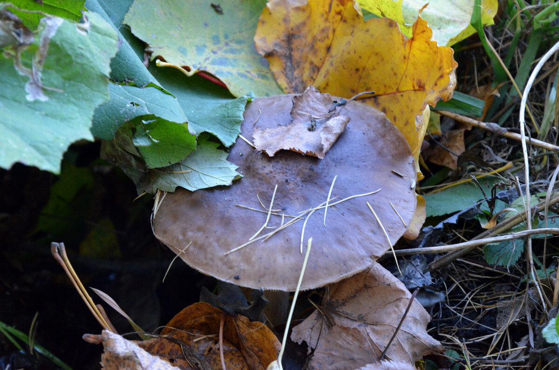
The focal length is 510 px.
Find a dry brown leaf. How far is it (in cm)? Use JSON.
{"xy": [305, 127], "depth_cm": 20.8}
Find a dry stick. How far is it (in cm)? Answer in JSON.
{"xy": [77, 283], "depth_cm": 19.2}
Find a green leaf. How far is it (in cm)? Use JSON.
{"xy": [173, 175], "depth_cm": 19.8}
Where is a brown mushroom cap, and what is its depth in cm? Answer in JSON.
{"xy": [294, 195], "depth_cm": 19.4}
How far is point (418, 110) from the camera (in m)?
0.218
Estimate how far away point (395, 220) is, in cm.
18.9
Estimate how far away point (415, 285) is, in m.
0.213
